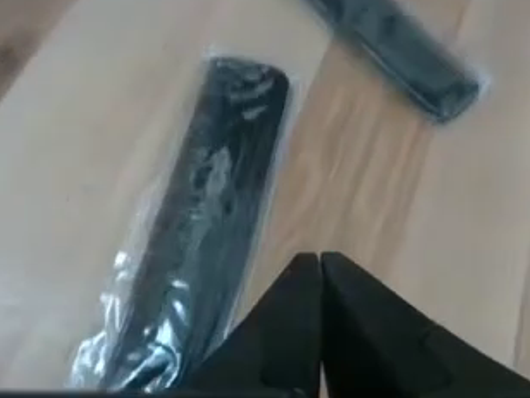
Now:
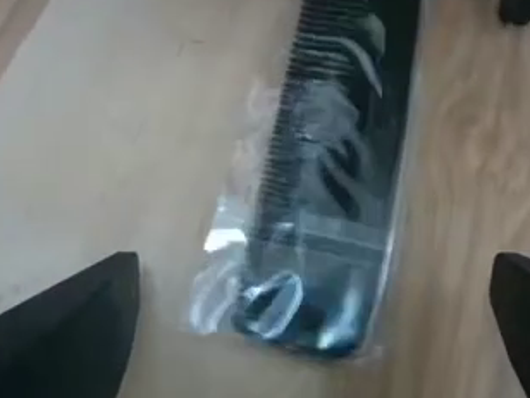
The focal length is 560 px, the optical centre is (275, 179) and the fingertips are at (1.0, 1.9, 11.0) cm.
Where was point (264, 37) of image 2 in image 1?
[141, 190]
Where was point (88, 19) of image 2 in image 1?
out of view
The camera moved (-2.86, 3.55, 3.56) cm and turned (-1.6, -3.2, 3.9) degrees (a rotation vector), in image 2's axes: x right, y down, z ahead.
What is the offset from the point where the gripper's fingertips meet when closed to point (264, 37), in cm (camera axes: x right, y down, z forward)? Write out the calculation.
Same point in image 1: (141, 190)
Lens distortion: small
With the camera's turn undone = (141, 190) rotated by (1.6, 3.2, -3.9) degrees = (174, 182)
Disparity in y = 182 - 37 = 145 px
Pixels from centre = 182 - 179 = 3 px
Depth = (focal length · move down - pixels from centre · move ahead) / disparity = (560 · 3.55 - 3 · 3.56) / 145 = (1988 - 10.68) / 145 = 1977.32 / 145 = 13.6 cm
Right of the camera = (x - centre x) · depth / focal length = (264 - 275) · 13.6 / 560 = -0.3 cm
Down from the camera = (y - centre y) · depth / focal length = (37 - 179) · 13.6 / 560 = -3.4 cm
From the fingertips = (right, down, depth) - fingertips = (-0.3, -3.4, 13.6) - (1.0, 1.9, 11.0) = (-1.3, -5.3, 2.6) cm
Between the fingers? no
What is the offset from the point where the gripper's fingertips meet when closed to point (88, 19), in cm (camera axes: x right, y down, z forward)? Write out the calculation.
Same point in image 1: out of view, so can't triangulate
Depth ≈ 13.6 cm
Right of the camera = (x - centre x) · depth / focal length = (88 - 275) · 13.6 / 560 = -4.5 cm
Down from the camera = (y - centre y) · depth / focal length = (19 - 179) · 13.6 / 560 = -3.9 cm
From the fingertips = (right, down, depth) - fingertips = (-4.5, -3.9, 13.6) - (1.0, 1.9, 11.0) = (-5.5, -5.8, 2.6) cm
Between the fingers? no
